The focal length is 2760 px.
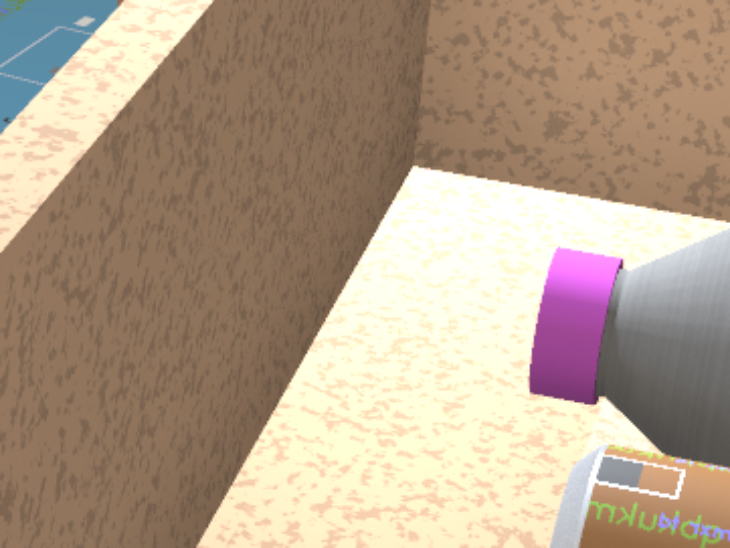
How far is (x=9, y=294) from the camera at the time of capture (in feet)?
1.245

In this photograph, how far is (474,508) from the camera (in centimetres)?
54.9

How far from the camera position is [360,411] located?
0.580 metres

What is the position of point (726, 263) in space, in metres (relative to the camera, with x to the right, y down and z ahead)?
(0.069, -0.002, 0.531)

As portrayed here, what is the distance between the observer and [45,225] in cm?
39.0

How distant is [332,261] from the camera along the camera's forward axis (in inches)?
24.06

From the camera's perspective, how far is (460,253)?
65.2 cm

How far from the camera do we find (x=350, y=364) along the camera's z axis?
1.963ft

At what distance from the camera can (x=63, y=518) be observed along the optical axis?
0.429 metres

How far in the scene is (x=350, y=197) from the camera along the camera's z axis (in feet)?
2.029

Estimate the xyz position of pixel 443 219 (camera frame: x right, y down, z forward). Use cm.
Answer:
(1.9, -1.3, 66.8)
